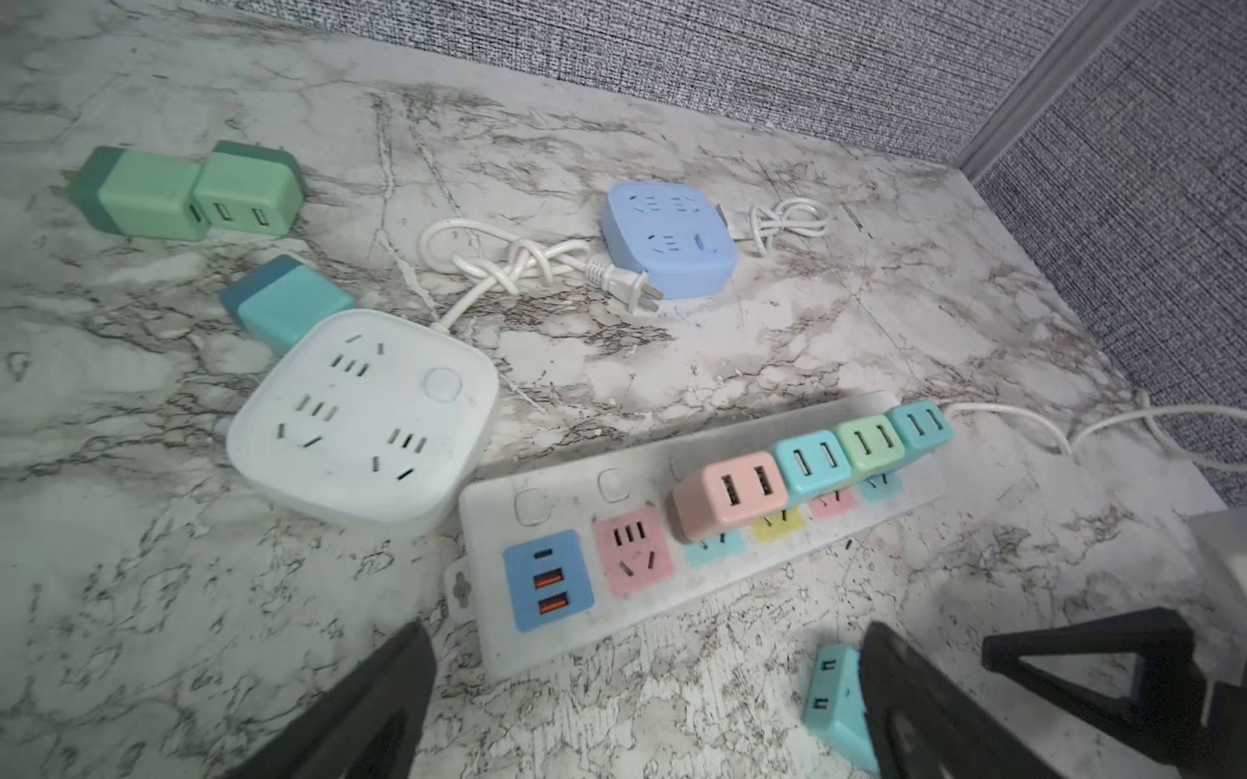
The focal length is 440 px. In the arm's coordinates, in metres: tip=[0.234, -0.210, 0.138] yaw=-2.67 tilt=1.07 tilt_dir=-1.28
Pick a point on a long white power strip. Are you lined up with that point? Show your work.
Long white power strip: at (606, 484)
Where the gripper would land, going straight down: (551, 671)
Error right in the image: about 0.015 m
Error up in the image: about 0.073 m
Image right, in the arm's axes = (cos(yaw), sin(yaw)) = (cos(-2.67), sin(-2.67)) = (-0.891, -0.454)
Image up, in the arm's axes = (-sin(yaw), cos(yaw)) = (0.454, -0.891)
Move = error right * image right + error up * image up = 0.015 * (-0.891, -0.454) + 0.073 * (0.454, -0.891) = (0.020, -0.072) m
New position = tip + move = (0.234, -0.210) + (0.020, -0.072) = (0.254, -0.282) m
Distance to move = sqrt(0.020^2 + (-0.072)^2) = 0.075 m
Lined up (within 0.02 m)? 0.075 >= 0.02, so no
